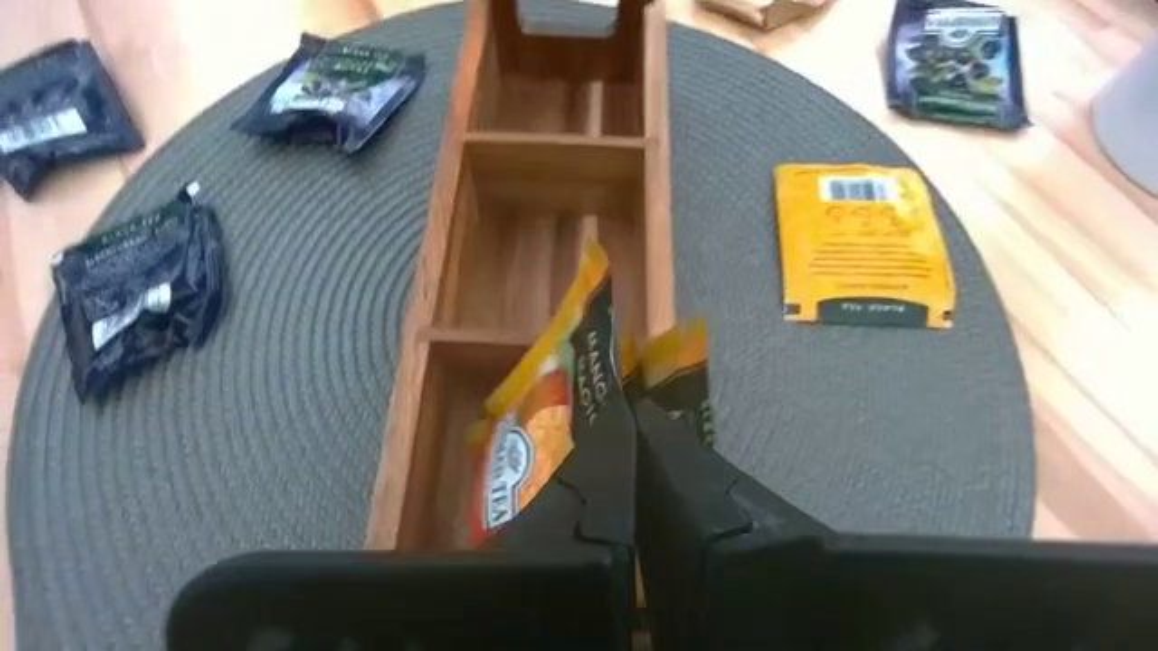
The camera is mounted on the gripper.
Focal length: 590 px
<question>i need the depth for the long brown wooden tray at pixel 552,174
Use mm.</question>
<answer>216</answer>
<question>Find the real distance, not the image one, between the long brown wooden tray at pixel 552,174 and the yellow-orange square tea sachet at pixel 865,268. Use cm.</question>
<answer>12.9</answer>
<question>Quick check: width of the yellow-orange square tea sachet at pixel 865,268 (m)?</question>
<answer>0.066</answer>
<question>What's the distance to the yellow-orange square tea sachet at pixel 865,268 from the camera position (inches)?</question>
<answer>9.1</answer>
